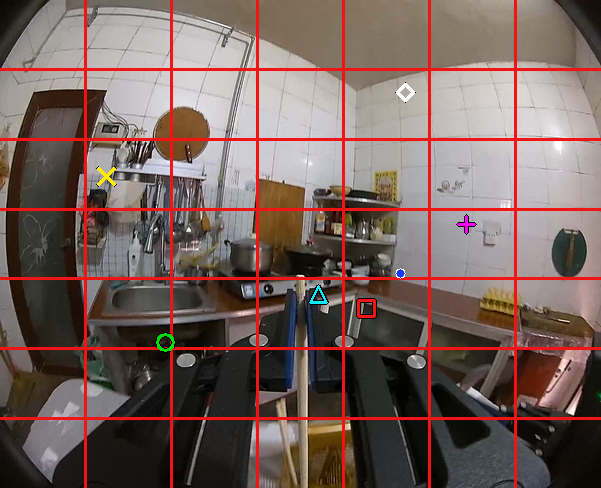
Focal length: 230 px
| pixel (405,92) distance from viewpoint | 1.74 m. |
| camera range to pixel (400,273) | 1.85 m. |
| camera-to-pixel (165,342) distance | 0.83 m. |
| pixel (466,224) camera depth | 1.41 m. |
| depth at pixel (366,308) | 1.46 m. |
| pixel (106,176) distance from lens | 0.94 m. |
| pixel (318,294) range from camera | 1.32 m. |
